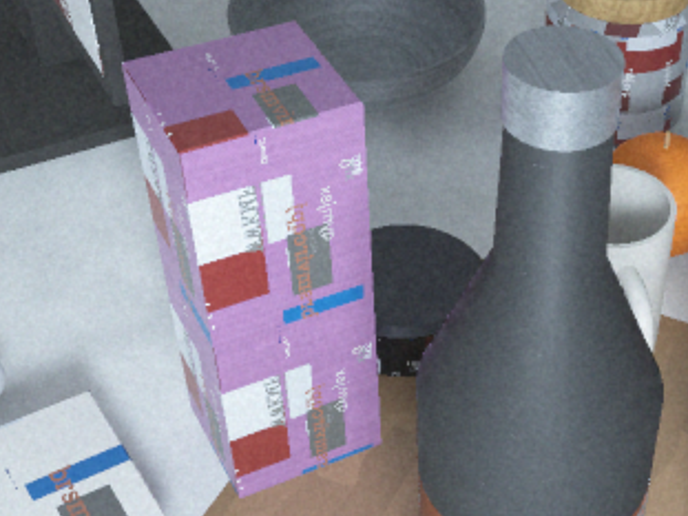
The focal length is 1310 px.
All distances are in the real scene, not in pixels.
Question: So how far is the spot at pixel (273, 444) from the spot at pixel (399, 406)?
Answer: 7.8 cm

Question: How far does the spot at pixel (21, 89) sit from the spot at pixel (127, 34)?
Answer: 8.3 cm

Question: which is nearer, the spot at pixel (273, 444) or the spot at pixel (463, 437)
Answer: the spot at pixel (463, 437)

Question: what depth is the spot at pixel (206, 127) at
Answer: 49.0 cm

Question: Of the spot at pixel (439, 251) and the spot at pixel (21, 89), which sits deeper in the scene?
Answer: the spot at pixel (21, 89)

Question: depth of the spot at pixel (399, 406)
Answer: 64.4 cm

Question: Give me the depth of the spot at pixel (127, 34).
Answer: 89.0 cm

